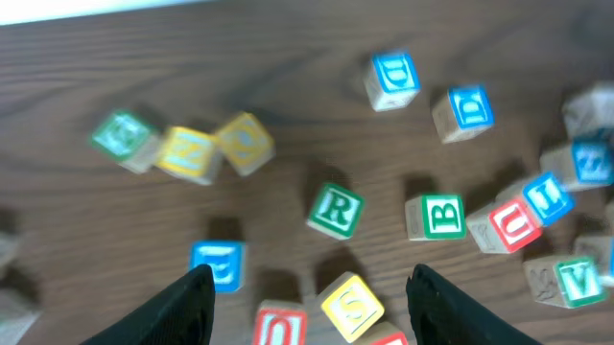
What's the distance from the claw tips to the butterfly block at pixel column 463, row 118?
(1) 108 mm (2) 196 mm

(2)

Where's the blue block at pixel column 549, row 199 relative to the claw, left or right?
(1) left (2) right

(2)

From the tips of the fingers, how far forward along the approach axis is the blue block at pixel column 549, row 199?
(1) 560 mm (2) 1203 mm (3) 261 mm (4) 122 mm

(4)

